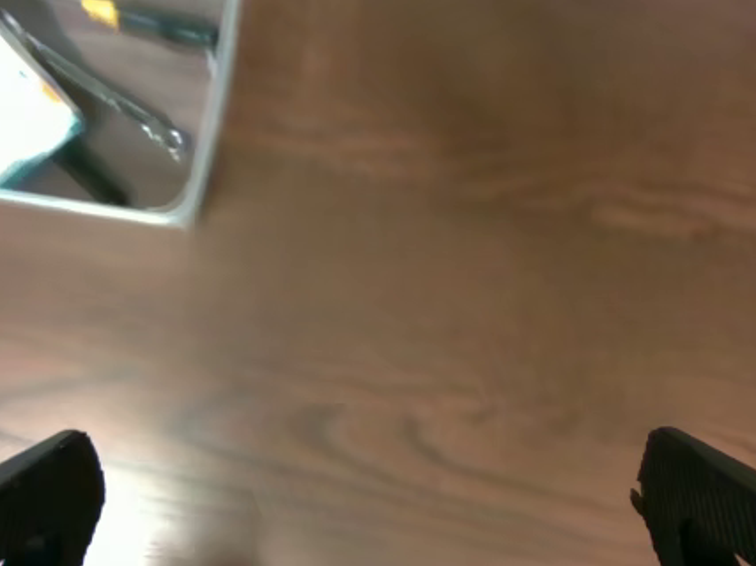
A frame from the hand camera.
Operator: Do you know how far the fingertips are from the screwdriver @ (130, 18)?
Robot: 438 millimeters
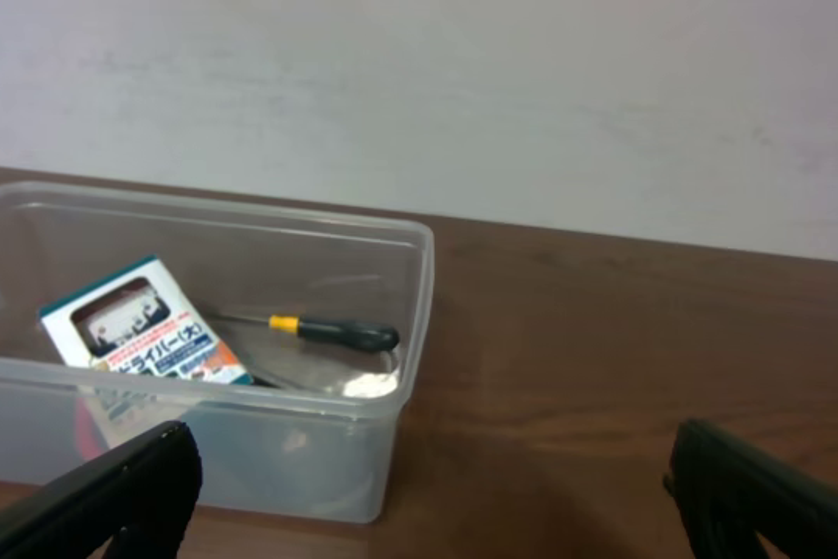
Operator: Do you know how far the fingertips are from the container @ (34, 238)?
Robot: 396 millimeters
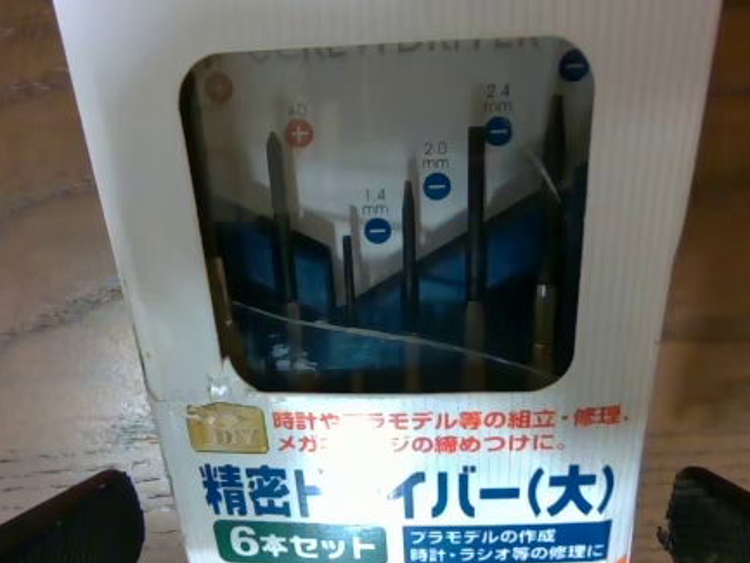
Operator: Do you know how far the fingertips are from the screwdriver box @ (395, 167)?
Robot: 57 millimeters
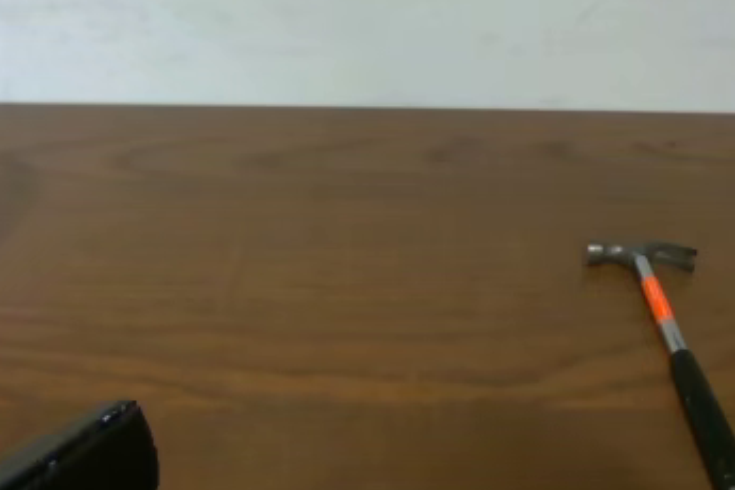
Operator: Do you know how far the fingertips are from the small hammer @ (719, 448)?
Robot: 237 millimeters
